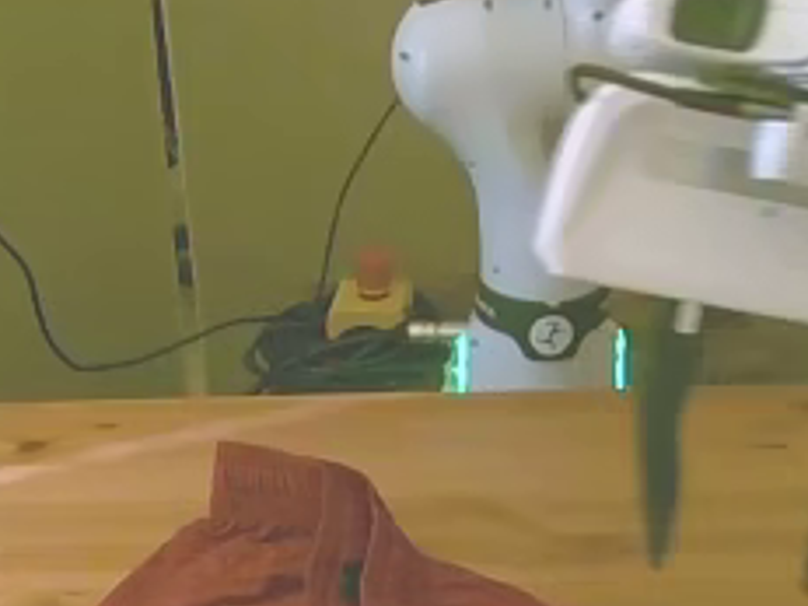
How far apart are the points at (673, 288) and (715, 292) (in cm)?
1.5
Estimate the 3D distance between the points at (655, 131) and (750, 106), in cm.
3.2
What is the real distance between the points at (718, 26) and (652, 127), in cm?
3.9
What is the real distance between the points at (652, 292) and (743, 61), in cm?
8.2
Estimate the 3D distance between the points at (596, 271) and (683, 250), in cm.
3.1
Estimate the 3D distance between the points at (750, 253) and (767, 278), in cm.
1.1
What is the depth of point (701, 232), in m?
0.481
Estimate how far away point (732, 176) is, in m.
0.479
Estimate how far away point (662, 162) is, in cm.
47.9
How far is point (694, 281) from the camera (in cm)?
48.4
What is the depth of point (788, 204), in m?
0.478
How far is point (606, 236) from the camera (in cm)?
48.2
